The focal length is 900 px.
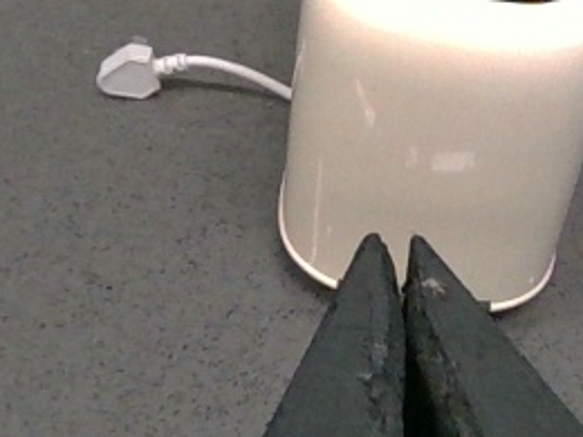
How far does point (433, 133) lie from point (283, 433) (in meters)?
0.29

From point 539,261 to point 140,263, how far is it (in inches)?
7.51

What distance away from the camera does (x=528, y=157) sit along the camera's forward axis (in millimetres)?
359

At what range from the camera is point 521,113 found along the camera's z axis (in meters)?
0.34

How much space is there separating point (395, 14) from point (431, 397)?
10.41 inches

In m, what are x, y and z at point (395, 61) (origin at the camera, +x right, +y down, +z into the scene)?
(0.039, -0.059, 0.334)

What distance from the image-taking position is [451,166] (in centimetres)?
36.1

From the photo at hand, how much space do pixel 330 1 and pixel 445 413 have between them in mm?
279

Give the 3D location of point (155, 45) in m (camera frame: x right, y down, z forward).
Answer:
(-0.090, -0.115, 0.590)

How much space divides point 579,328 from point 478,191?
0.11 metres

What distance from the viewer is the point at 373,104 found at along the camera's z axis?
0.35 metres

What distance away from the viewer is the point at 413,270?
93 mm

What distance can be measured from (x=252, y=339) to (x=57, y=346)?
8.7 centimetres

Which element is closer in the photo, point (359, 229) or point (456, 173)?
point (456, 173)

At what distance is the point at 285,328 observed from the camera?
425 millimetres

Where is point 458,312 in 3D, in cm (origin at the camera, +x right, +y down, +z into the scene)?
(1.6, 0.9, 8.6)

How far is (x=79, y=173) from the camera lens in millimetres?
496

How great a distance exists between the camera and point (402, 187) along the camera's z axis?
372mm

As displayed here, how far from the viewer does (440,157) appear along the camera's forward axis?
0.36 m
